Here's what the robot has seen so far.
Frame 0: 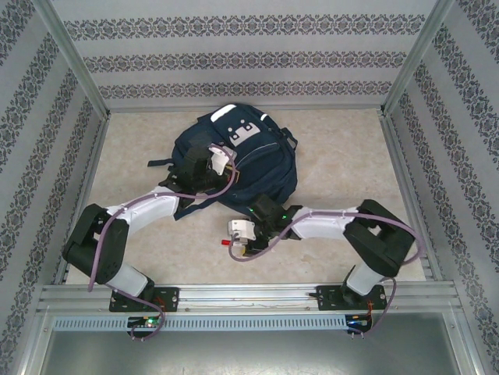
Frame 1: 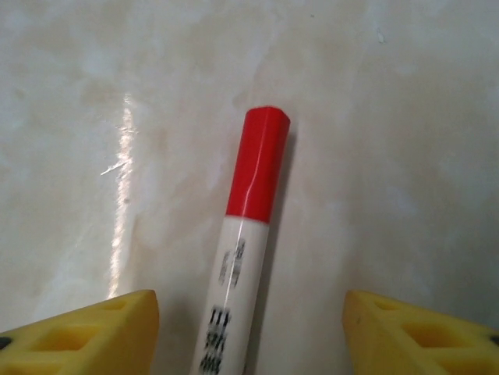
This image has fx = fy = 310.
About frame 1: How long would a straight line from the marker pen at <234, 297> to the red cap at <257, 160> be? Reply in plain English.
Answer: roughly 4.4 centimetres
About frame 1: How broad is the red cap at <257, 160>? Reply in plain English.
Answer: 1.5 centimetres wide.
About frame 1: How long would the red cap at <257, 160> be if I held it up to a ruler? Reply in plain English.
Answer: 3.8 centimetres.
